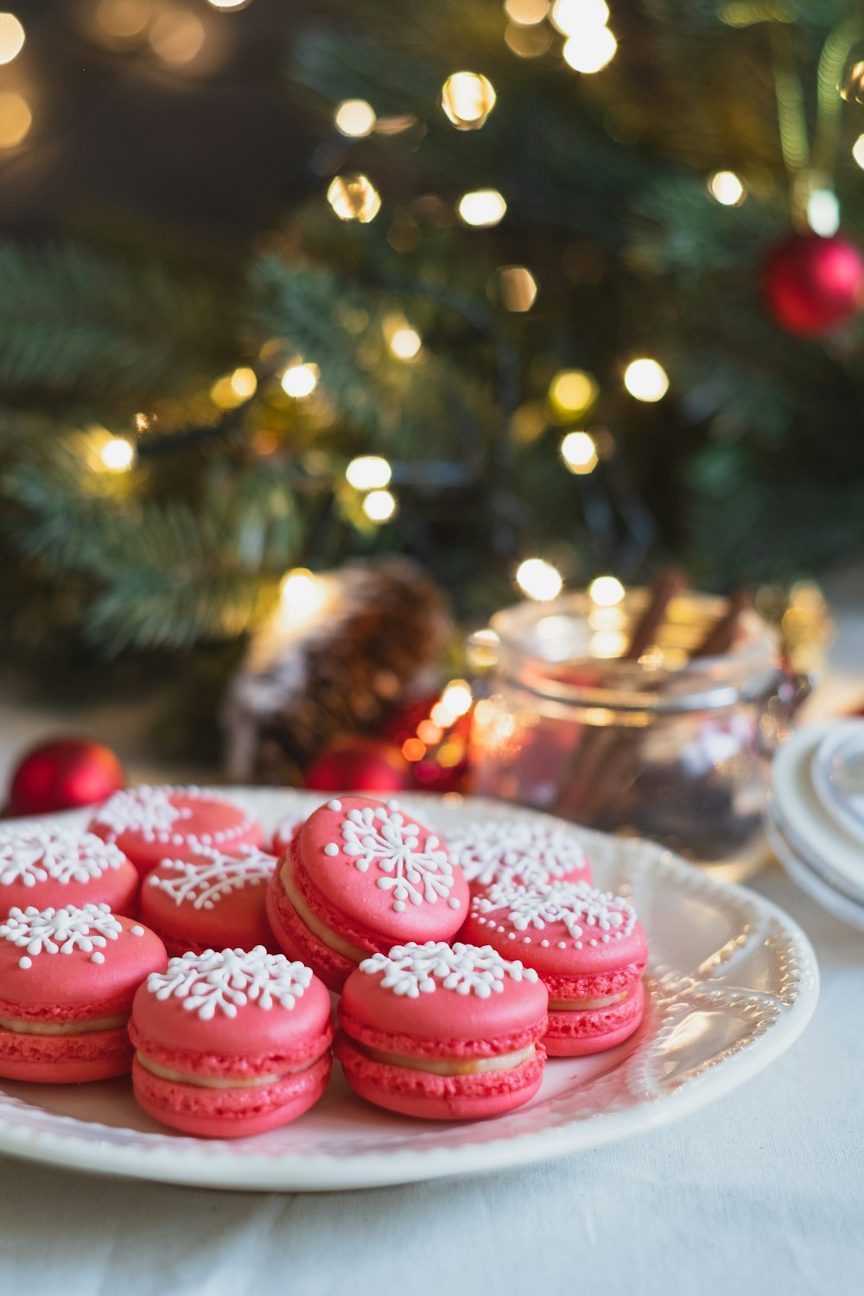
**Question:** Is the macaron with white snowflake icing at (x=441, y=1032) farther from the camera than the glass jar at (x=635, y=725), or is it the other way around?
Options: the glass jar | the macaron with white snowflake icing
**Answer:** the glass jar

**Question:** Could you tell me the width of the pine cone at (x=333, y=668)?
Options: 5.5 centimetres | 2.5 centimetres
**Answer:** 5.5 centimetres

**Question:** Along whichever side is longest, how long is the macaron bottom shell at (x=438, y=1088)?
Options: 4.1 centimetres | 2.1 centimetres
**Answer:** 4.1 centimetres

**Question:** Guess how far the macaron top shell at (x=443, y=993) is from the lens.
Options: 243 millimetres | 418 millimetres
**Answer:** 418 millimetres

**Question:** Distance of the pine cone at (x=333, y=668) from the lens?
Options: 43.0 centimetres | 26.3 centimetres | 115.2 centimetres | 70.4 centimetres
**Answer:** 70.4 centimetres

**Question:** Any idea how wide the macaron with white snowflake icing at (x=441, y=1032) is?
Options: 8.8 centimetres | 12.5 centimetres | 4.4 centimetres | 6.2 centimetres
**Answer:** 4.4 centimetres

